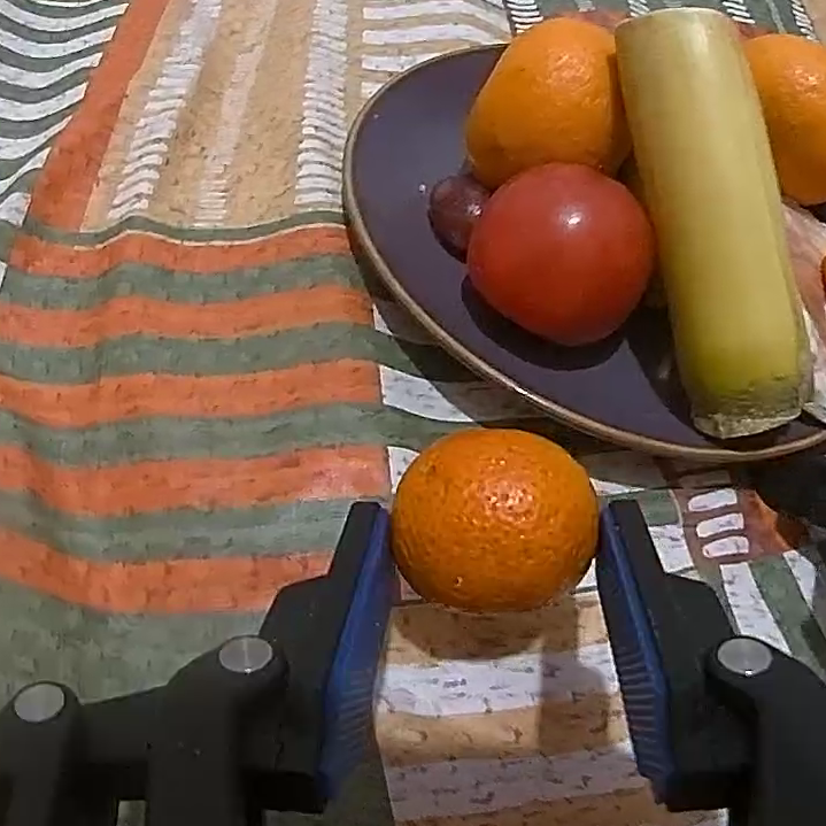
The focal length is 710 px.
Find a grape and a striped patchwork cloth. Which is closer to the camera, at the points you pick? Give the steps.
Grape: pixel (455, 201), depth ≈ 20.7 cm
Striped patchwork cloth: pixel (9, 356), depth ≈ 16.1 cm
Comparison: 16.1 < 20.7
Closer to the camera: striped patchwork cloth
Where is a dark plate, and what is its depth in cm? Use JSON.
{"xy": [622, 393], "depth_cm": 18.3}
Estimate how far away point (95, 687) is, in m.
0.119
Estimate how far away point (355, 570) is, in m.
0.096
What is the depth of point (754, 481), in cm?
18.8
